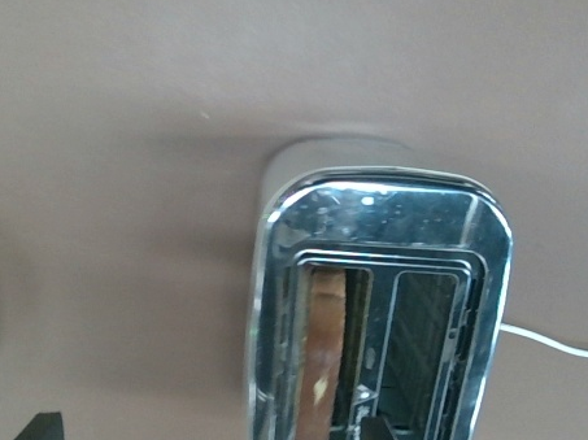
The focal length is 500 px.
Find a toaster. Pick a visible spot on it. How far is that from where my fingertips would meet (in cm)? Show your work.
Where the fingertips would meet: pixel (216, 427), depth ≈ 16.4 cm
Toaster: pixel (377, 335), depth ≈ 31.6 cm
Ahead = object depth − fingertip depth = 31.6 − 16.4 = 15.2 cm
Right of the fingertips ≈ 9.1 cm
Down from the fingertips ≈ -0.2 cm
Total distance = √(ahead² + right² + down²) = √(15.2² + 9.1² + (-0.2)²) = 17.7 cm
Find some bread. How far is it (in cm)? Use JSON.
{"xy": [325, 349], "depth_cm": 29.9}
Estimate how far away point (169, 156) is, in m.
0.46
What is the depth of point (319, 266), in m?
0.30
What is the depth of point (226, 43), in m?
0.43
